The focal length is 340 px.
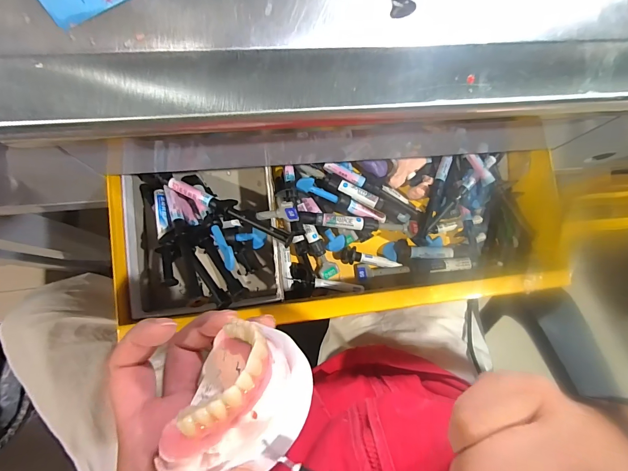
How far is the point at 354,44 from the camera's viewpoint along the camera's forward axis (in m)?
0.174

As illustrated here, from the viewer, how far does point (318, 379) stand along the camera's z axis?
1.167ft

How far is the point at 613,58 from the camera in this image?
0.635 ft

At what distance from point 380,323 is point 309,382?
27.7 centimetres

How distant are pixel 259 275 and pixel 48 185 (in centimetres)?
40.0

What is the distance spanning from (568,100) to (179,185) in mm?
289

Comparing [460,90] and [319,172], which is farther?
[319,172]

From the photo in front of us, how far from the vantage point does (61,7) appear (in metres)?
0.160

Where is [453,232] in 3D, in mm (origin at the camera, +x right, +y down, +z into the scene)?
(152, -3, 367)

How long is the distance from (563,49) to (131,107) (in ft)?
0.775

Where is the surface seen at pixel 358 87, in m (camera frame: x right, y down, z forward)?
(0.023, -0.078, 0.177)

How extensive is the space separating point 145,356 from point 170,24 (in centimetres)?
16.9

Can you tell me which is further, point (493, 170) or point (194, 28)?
point (493, 170)

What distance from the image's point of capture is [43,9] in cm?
15.9

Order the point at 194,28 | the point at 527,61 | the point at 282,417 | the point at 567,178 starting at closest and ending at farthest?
the point at 282,417, the point at 194,28, the point at 527,61, the point at 567,178

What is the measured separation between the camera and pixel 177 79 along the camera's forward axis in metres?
0.165

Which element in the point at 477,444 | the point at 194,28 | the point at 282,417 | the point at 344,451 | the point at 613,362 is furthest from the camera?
the point at 613,362

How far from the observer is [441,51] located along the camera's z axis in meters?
0.180

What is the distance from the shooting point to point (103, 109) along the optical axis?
16.4 cm

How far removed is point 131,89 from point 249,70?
0.058 m

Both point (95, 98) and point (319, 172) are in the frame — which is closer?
point (95, 98)

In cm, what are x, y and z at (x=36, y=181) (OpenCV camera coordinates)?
(-40.5, -7.9, 49.1)

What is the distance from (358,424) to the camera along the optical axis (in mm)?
259
